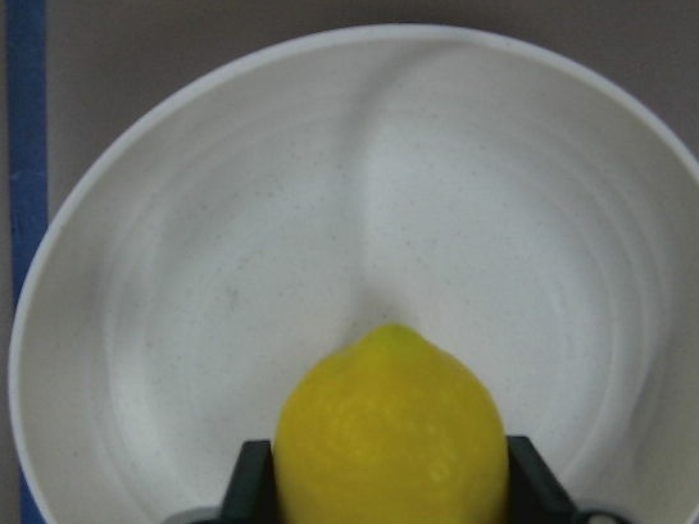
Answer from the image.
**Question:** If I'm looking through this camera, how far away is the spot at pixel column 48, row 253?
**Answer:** 13.7 centimetres

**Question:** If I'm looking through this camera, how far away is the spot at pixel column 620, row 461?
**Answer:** 19.0 centimetres

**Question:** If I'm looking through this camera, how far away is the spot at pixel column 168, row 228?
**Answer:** 15.9 centimetres

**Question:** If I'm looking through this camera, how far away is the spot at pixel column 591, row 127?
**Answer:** 14.9 centimetres

